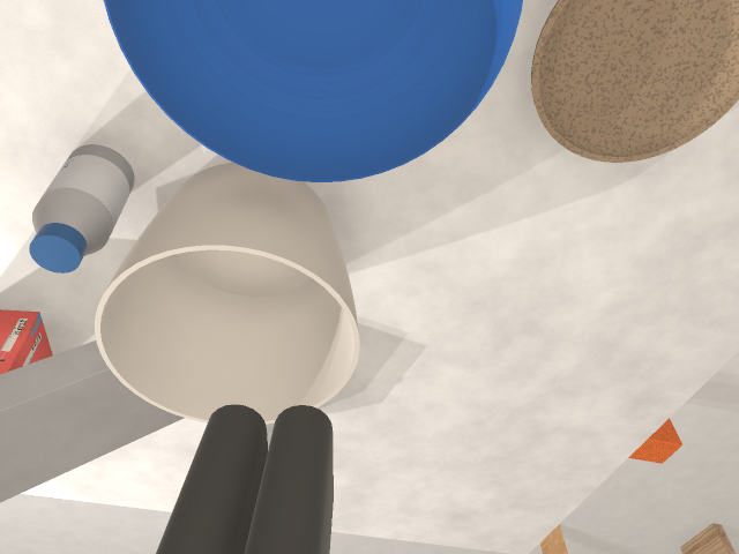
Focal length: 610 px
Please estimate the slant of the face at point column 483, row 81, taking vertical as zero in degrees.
6

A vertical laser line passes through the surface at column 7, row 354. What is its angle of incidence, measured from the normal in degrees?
90

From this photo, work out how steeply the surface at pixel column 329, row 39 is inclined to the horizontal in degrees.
0

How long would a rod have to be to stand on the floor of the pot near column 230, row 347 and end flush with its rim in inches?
5

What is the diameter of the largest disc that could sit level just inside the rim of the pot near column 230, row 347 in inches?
6

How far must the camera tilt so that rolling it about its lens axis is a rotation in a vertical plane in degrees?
50

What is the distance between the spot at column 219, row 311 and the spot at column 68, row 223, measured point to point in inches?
6

